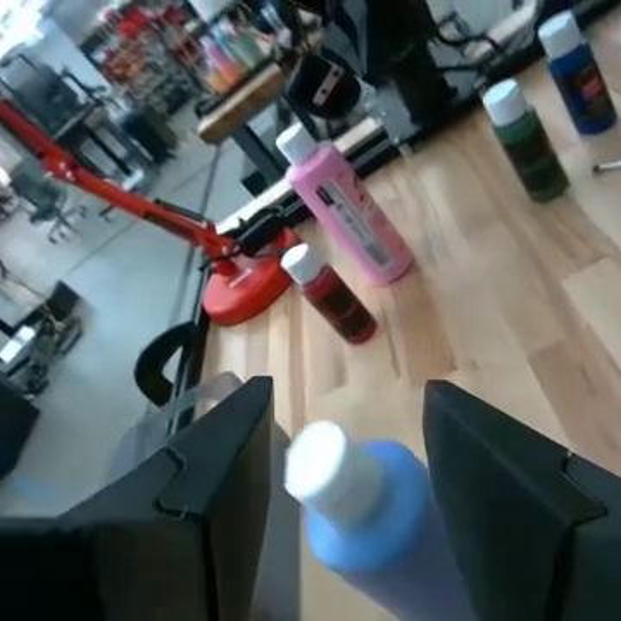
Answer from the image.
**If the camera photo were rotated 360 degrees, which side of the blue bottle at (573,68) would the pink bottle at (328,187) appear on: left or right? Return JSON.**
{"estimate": "left"}

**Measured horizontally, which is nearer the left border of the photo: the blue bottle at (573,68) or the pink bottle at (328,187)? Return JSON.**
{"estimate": "the pink bottle"}

